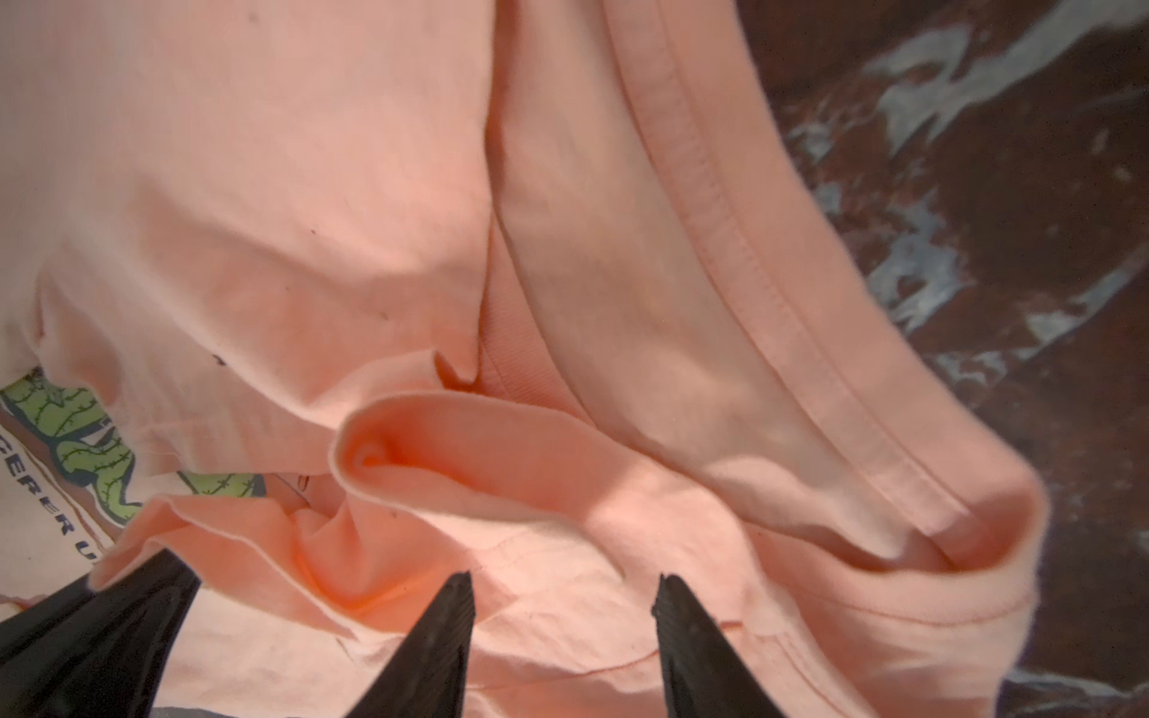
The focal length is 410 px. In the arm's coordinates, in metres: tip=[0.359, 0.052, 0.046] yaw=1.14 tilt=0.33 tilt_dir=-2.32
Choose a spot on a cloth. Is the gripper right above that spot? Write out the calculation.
Cloth: at (437, 252)
Going straight down, the gripper lands at: (575, 539)
Offset right in the picture ~ -0.042 m
Offset up in the picture ~ 0.068 m
Picture right, in the arm's axes = (cos(yaw), sin(yaw)) = (cos(1.14), sin(1.14)) = (0.418, 0.909)
Picture up, in the arm's axes = (-sin(yaw), cos(yaw)) = (-0.909, 0.418)
Move = offset right * picture right + offset up * picture up = -0.042 * (0.418, 0.909) + 0.068 * (-0.909, 0.418) = (-0.079, -0.010) m
Goal = tip + move = (0.359, 0.052) + (-0.079, -0.010) = (0.280, 0.042) m
Distance to move = sqrt((-0.079)**2 + (-0.010)**2) = 0.080 m
Lined up (within 0.02 m)? 0.080 >= 0.02, so no
